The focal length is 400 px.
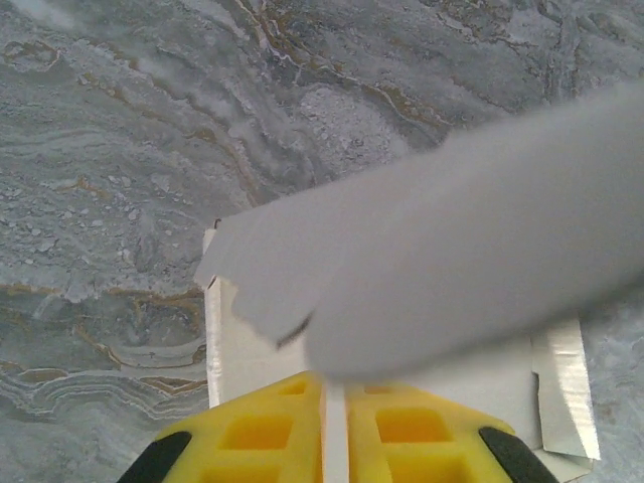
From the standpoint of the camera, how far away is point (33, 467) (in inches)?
6.30

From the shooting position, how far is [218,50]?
0.714 feet

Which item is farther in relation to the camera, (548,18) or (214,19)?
(548,18)

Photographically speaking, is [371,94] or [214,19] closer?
[214,19]

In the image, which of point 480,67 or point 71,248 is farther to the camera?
point 480,67

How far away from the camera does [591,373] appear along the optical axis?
257 millimetres

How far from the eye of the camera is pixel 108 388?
0.567ft

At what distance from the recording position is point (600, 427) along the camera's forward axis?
0.251 m

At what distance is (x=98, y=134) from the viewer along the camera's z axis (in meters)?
0.191

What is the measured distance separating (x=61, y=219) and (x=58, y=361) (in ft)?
0.207

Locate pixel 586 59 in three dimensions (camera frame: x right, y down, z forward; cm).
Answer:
(20.8, -14.6, 31.3)

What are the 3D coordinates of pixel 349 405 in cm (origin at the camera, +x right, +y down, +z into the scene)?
(0.4, 3.0, 7.2)

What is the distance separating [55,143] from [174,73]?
0.068 metres

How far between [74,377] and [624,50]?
0.451m

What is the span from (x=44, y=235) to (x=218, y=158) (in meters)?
0.087

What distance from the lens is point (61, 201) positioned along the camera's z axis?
180 millimetres

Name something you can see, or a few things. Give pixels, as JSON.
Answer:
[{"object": "paper box", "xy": [483, 232]}]

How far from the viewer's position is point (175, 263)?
19.1cm
